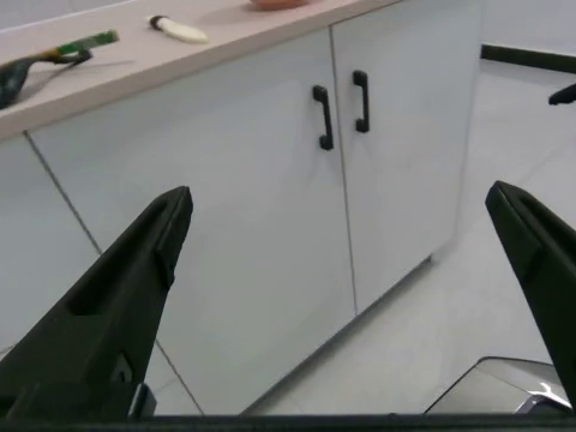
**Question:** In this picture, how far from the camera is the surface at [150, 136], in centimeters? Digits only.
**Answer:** 46.4

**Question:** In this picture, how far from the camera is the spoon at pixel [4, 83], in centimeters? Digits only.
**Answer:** 38.7

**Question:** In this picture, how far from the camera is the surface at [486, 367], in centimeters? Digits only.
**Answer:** 64.8

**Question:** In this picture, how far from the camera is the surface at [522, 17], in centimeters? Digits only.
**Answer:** 199.6

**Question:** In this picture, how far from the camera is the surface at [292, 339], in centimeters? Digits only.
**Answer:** 80.2

